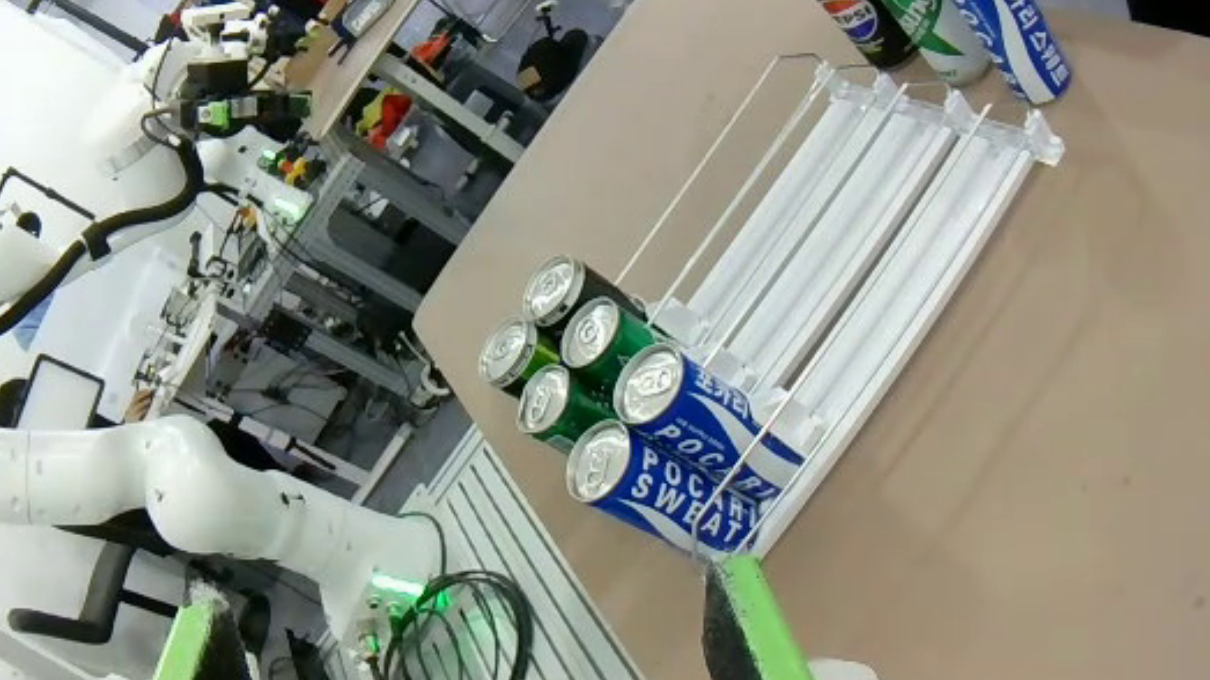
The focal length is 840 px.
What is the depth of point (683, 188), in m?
0.798
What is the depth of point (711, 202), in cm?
75.6
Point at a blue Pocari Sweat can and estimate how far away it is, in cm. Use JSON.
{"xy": [674, 403], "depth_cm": 46.8}
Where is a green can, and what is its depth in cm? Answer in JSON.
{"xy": [607, 336], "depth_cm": 53.9}
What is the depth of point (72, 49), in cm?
334.6
